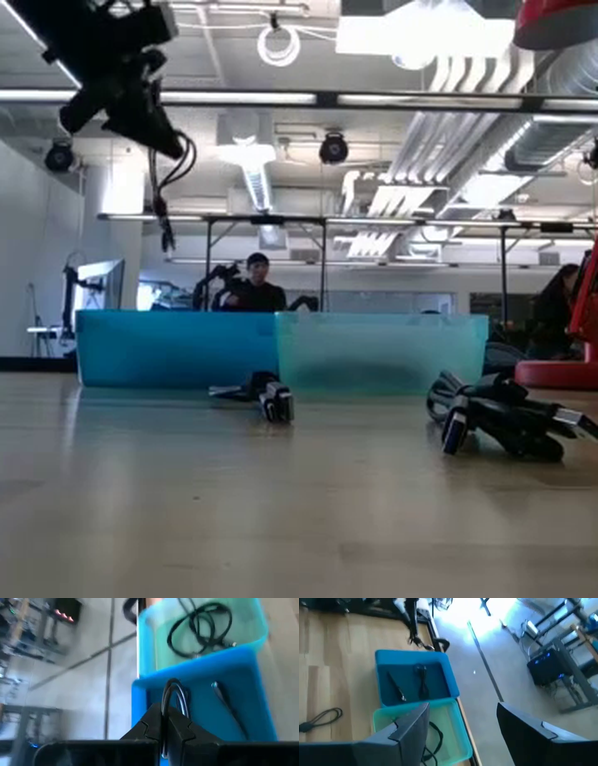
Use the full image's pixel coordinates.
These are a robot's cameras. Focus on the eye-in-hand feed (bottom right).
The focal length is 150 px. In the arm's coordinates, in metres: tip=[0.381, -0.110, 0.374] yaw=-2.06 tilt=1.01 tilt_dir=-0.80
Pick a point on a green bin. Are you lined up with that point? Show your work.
Green bin: pixel (455, 738)
Where the gripper would land if lowered vertically: (392, 760)
Gap right in the image ~ 0.191 m
Gap up in the image ~ 0.077 m
Image right, in the arm's axes = (cos(yaw), sin(yaw)) = (cos(-2.06), sin(-2.06)) = (-0.470, -0.883)
Image up, in the arm's axes = (-sin(yaw), cos(yaw)) = (0.883, -0.470)
Move = gap right * image right + gap up * image up = 0.191 * (-0.470, -0.883) + 0.077 * (0.883, -0.470) = (-0.022, -0.205) m
Goal = tip + move = (0.381, -0.110) + (-0.022, -0.205) = (0.359, -0.315) m
Length of the move = sqrt((-0.022)**2 + (-0.205)**2) = 0.206 m
Lined up (within 0.02 m)? 0.206 >= 0.02, so no
